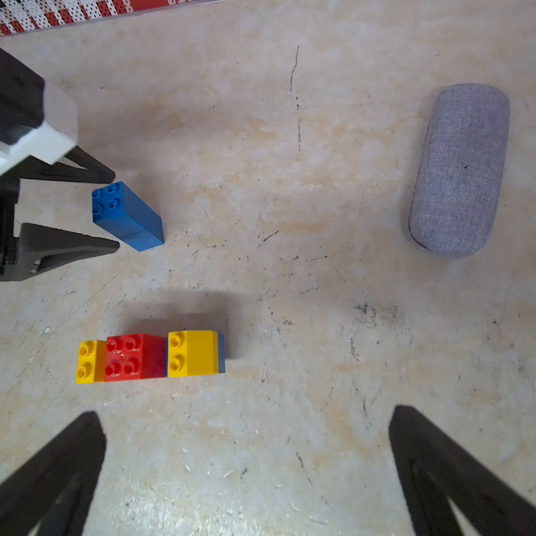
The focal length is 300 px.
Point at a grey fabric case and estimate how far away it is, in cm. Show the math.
Position in the image: (458, 168)
Edges: (442, 256), (481, 84)
Apparent size = √((481 − 442)² + (256 − 84)²) = 176 px
Physical size ≈ 16.2 cm
Depth = focal length × physical size / apparent size = 300 × 16.2 / 176 = 27.6 cm
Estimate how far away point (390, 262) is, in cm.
28.5
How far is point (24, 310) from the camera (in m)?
0.360
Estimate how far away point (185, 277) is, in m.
0.327
